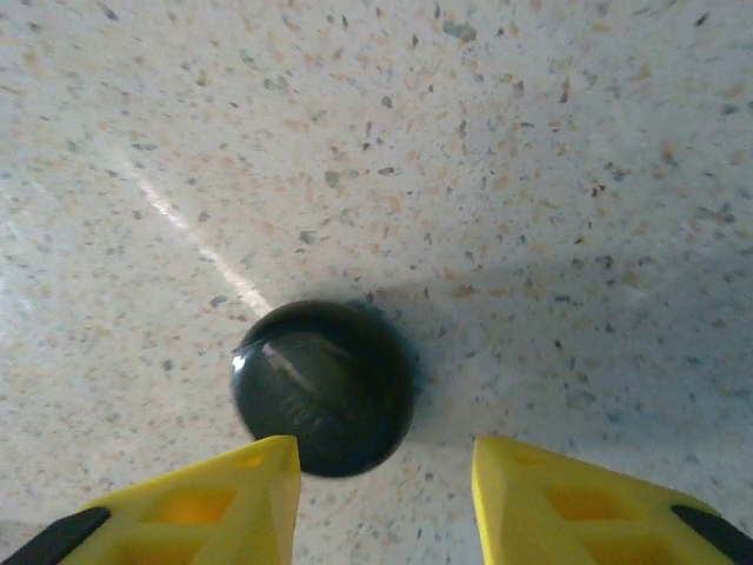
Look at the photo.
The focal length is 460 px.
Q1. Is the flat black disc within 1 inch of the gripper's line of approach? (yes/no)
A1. yes

